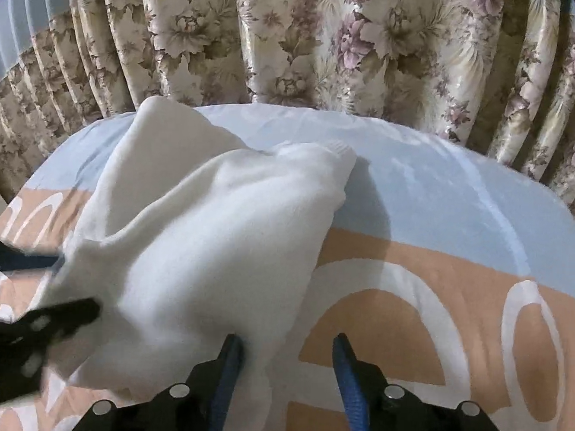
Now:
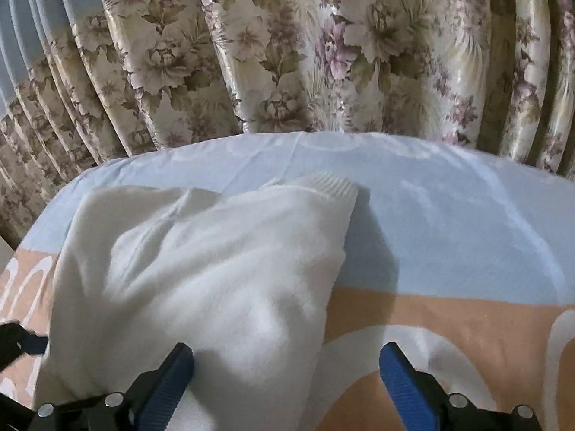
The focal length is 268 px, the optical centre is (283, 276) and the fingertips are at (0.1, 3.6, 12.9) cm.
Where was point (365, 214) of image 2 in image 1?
[359, 177]
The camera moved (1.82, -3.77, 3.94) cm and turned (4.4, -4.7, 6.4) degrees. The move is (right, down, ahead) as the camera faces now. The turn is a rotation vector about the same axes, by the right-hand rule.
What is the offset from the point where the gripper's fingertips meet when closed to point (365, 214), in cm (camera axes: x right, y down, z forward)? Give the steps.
Match in image 1: (359, 177)
Lens distortion: too large to triangulate
Estimated depth ~ 21.9 cm
Right of the camera ~ 7.1 cm
Down from the camera ~ -5.3 cm
From the fingertips = (right, down, depth) - fingertips = (7.1, -5.3, 21.9) - (0.1, 3.6, 12.9) = (7.0, -8.9, 9.0) cm
Between the fingers? no
